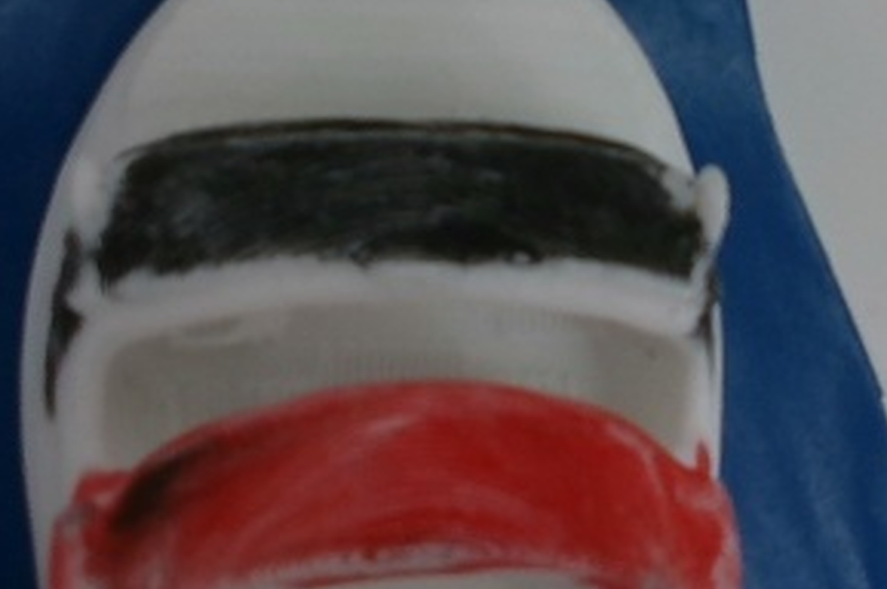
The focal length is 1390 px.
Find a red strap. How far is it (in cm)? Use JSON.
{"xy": [394, 480], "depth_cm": 11.3}
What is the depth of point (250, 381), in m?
0.118
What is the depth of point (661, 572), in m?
0.125
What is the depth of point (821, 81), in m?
0.151
